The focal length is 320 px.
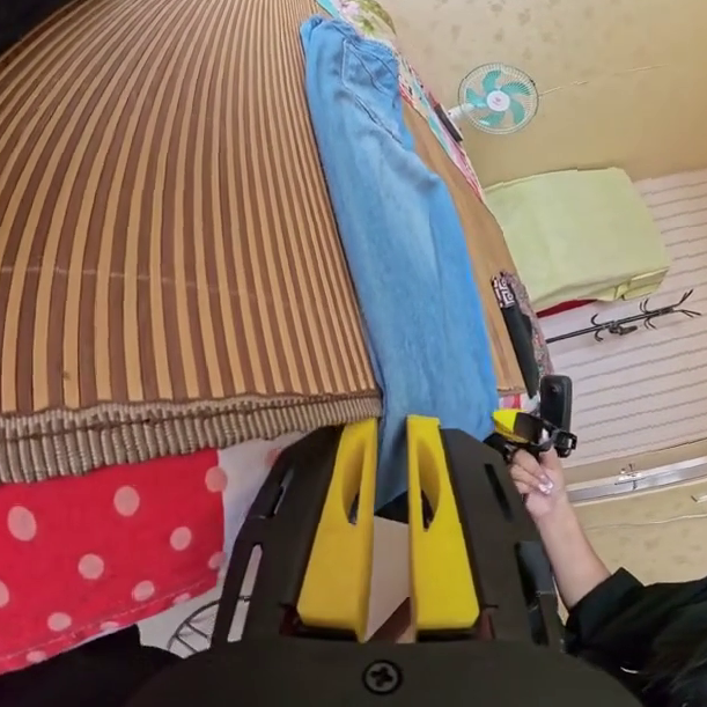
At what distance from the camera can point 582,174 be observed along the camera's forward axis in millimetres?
2169

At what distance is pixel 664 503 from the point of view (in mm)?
1191

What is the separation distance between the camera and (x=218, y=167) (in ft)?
0.531

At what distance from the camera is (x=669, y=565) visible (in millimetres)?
718

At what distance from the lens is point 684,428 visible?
1.933 m

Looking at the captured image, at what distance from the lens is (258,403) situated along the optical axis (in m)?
0.132

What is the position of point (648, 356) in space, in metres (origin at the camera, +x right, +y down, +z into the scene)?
(2.600, -0.118, 2.181)

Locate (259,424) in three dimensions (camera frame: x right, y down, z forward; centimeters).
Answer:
(-3.8, 2.7, 12.8)

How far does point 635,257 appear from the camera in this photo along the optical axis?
1987 millimetres

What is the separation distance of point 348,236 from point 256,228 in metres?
0.085

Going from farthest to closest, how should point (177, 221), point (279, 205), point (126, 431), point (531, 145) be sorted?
point (531, 145) > point (279, 205) > point (177, 221) > point (126, 431)

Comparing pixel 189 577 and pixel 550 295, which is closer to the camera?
pixel 189 577

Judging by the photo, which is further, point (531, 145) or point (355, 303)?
point (531, 145)

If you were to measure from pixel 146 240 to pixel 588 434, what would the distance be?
11.068 ft

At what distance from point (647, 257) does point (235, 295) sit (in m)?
3.090

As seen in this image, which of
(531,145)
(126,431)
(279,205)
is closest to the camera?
(126,431)

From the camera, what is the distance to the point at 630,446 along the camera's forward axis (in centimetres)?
224.5

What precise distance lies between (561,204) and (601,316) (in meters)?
1.043

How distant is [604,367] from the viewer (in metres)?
2.416

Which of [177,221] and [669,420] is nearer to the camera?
[177,221]

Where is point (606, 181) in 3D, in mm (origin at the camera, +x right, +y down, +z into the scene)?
(2028, -1606, 2088)

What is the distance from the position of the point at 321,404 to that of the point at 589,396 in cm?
320.4

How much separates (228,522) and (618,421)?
3351 mm
